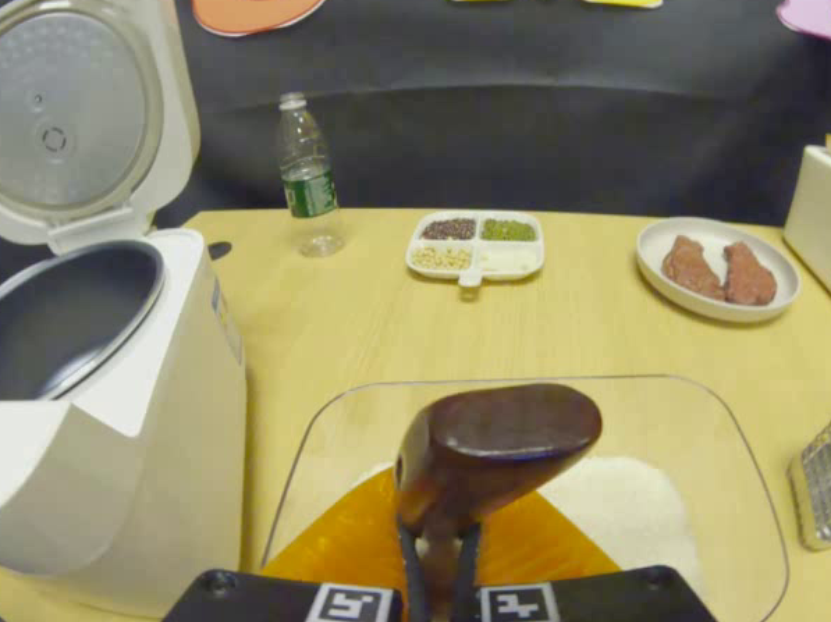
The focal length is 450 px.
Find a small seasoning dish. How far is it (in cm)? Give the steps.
Location: (471, 246)
Edge pixels: (407, 249), (544, 249)
Apparent span = 544 - 407 = 137 px
Real span ≈ 17.0 cm
Depth = focal length · real span / apparent span = 450 · 17.0 / 137 = 55.8 cm
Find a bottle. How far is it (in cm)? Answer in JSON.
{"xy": [304, 159], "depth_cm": 49.8}
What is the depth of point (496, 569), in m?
0.08
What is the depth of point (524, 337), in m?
0.41
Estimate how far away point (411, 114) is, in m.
0.69
